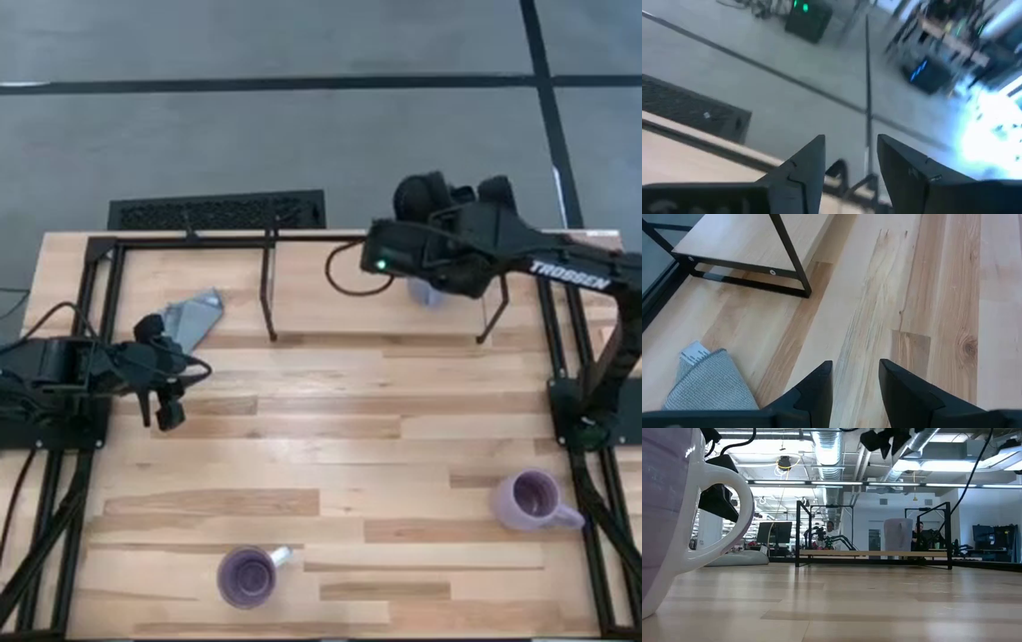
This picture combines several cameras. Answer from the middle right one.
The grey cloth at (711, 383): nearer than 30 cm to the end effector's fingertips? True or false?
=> True
